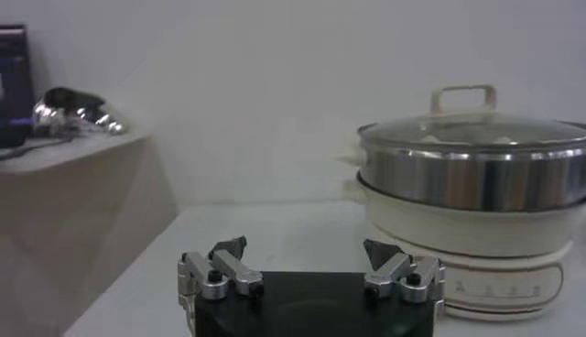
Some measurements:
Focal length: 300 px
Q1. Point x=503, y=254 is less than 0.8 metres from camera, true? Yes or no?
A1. Yes

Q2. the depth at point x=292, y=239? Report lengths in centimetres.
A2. 60.5 centimetres

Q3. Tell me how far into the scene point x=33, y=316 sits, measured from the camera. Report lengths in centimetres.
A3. 91.1 centimetres

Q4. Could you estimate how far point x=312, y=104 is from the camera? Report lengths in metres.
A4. 0.745 metres

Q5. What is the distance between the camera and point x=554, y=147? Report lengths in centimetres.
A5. 29.4 centimetres

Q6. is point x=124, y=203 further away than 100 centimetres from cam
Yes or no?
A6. No

